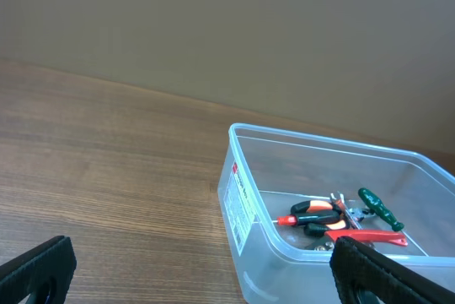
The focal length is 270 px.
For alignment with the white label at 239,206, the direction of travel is right.
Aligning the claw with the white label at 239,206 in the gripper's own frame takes 34 mm to the right and 98 mm down.
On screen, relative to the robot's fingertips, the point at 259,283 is lower.
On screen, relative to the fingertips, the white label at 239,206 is higher.
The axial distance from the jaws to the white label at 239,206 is 154 mm.
